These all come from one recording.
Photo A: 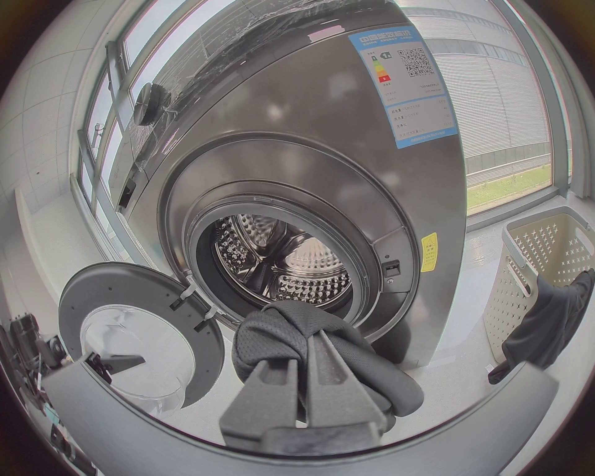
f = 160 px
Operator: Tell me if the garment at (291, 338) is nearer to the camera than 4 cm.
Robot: no
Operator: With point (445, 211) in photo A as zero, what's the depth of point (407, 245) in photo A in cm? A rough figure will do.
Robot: 3
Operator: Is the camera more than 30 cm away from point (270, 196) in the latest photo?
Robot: no
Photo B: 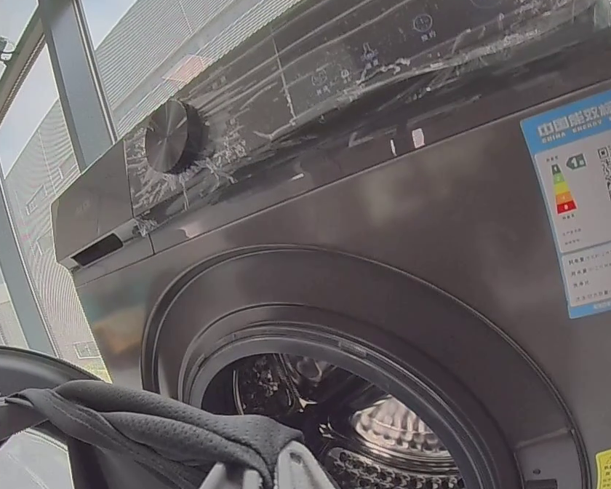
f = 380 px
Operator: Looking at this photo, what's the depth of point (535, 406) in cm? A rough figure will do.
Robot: 21
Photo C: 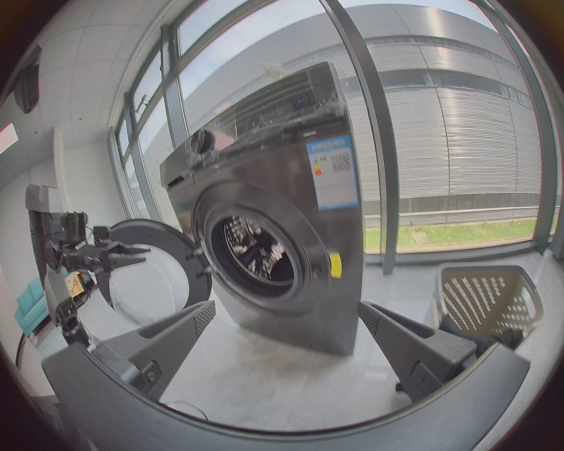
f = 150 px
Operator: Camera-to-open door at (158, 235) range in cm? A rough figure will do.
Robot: 40
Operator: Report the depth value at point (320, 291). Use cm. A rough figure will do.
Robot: 34
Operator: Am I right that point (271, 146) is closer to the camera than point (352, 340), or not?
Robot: yes
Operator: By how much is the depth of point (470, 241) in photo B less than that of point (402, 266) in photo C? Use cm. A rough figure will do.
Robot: 59
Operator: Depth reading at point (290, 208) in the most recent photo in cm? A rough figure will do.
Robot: 28
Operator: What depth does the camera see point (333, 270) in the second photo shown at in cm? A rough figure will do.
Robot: 26
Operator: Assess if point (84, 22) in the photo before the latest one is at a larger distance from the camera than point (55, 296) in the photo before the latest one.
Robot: no
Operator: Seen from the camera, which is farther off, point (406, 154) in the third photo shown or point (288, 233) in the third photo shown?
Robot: point (406, 154) in the third photo shown
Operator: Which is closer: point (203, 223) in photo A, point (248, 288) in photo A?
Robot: point (203, 223) in photo A
